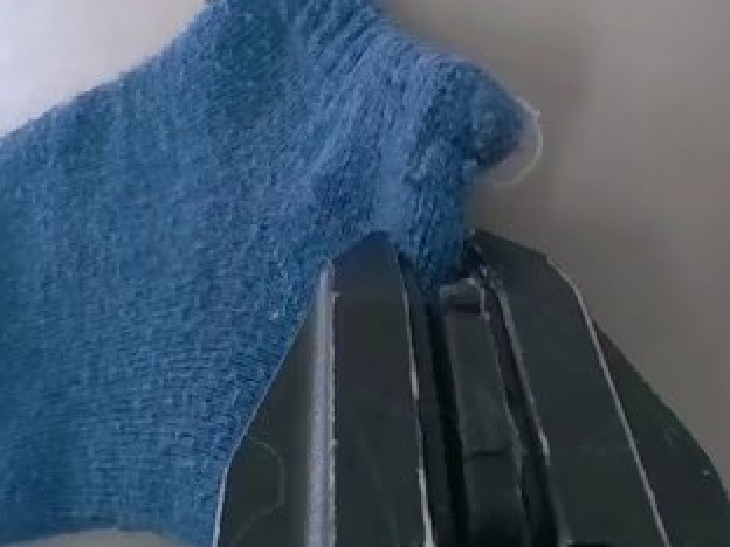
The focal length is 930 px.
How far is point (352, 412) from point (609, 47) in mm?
73

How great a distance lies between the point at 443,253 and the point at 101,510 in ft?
0.26

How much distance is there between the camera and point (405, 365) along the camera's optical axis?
0.231 ft

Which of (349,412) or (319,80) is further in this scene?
(319,80)

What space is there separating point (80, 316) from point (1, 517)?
3.4 centimetres

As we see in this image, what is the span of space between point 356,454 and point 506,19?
0.278 feet

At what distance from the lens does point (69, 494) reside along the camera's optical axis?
5.62 inches

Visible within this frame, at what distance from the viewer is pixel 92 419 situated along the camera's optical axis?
140mm

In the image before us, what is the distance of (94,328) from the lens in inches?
5.68

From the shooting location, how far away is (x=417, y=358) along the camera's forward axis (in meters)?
0.07

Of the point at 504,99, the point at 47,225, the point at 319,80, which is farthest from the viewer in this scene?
the point at 47,225

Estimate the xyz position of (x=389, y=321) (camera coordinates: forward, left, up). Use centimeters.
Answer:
(7.5, -0.2, -0.4)

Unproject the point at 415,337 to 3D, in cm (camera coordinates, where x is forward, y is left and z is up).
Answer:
(7.4, -0.4, -0.5)

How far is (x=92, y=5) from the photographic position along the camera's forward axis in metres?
0.21

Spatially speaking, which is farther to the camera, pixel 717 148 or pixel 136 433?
pixel 136 433

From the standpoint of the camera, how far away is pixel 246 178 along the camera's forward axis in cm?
12.9

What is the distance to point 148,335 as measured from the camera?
0.14 meters

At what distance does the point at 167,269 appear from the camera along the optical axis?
13.6cm

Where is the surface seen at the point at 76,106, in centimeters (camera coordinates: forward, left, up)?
(16.1, 5.1, 3.0)

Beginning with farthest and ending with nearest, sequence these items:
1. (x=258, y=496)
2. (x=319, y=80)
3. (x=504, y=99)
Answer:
(x=319, y=80)
(x=504, y=99)
(x=258, y=496)

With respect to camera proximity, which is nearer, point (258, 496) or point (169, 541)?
point (258, 496)

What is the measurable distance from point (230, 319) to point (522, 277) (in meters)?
0.05
